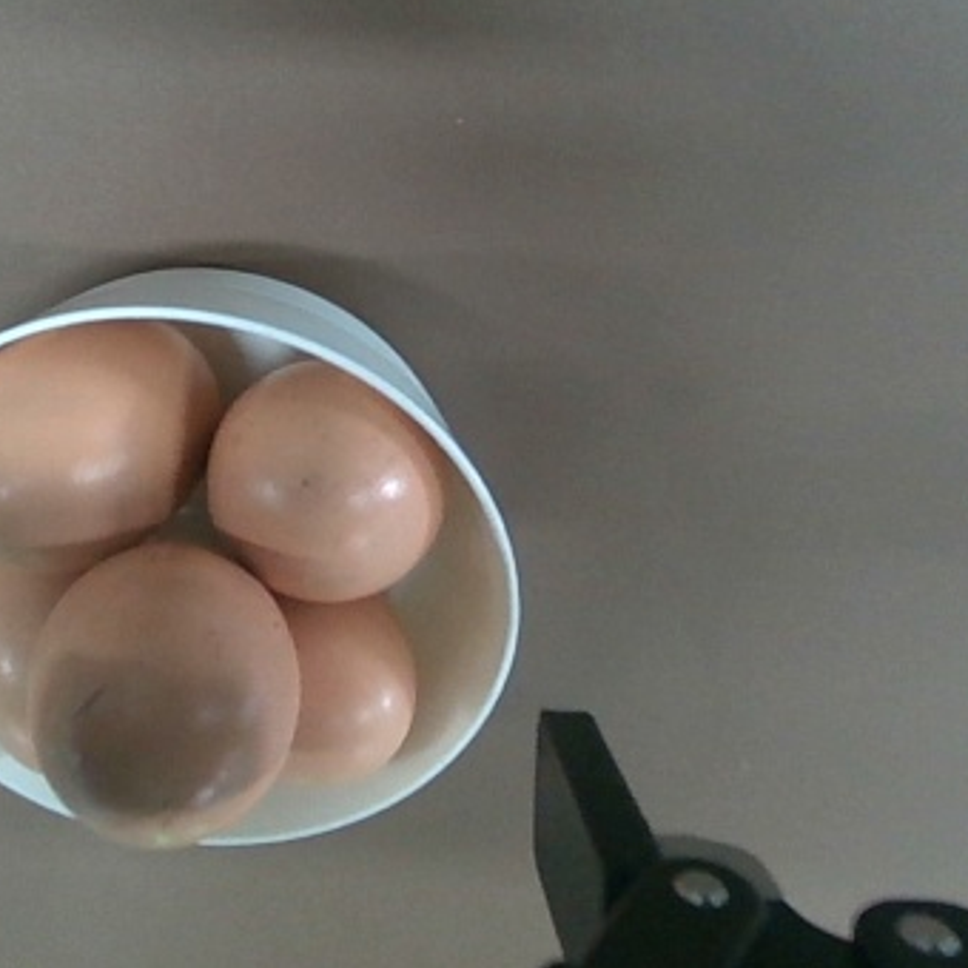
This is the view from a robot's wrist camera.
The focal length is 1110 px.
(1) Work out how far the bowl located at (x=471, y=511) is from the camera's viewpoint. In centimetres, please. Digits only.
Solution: 19.3
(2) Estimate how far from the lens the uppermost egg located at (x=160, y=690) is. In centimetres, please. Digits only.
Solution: 16.4
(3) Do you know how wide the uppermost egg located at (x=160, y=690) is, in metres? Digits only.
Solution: 0.042
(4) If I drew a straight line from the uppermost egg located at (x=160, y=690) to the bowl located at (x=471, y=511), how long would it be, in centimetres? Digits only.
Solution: 6.2
